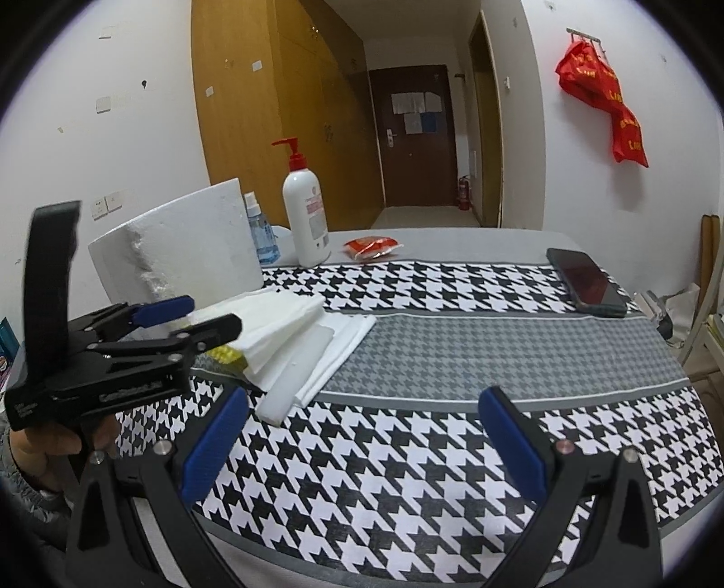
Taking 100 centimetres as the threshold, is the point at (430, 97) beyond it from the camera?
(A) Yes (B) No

A

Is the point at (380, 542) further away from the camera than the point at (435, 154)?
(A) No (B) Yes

A

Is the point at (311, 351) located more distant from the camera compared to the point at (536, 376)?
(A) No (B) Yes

B

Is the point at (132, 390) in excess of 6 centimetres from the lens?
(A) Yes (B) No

A

